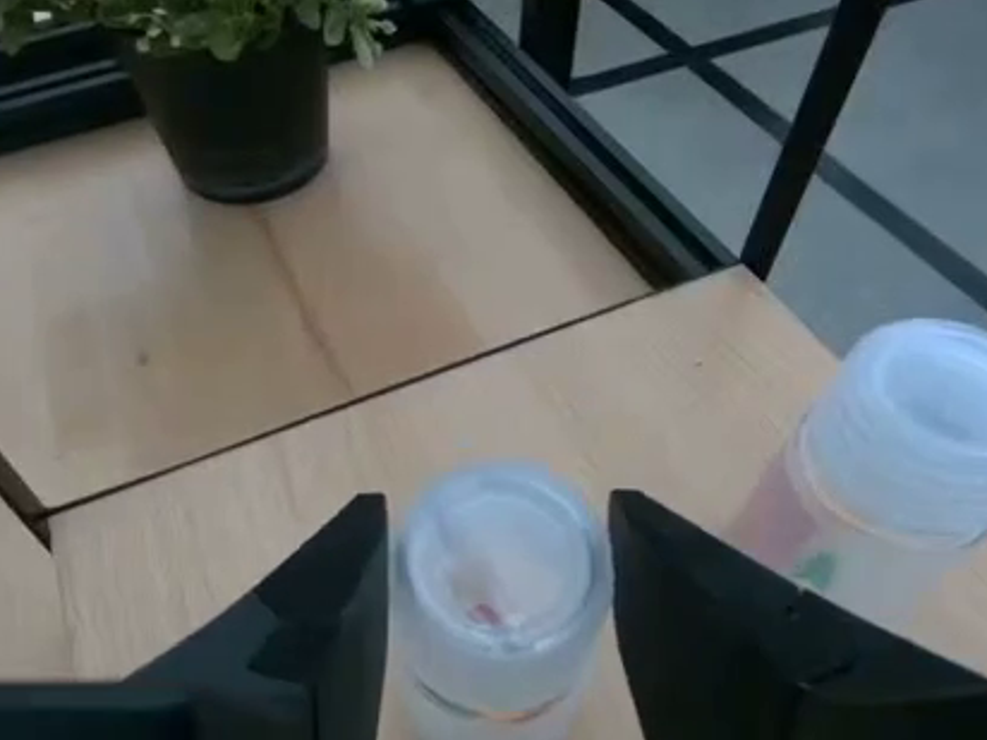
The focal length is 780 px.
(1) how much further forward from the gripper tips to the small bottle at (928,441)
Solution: approximately 0.009 m
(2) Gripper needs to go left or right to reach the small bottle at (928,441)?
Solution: right
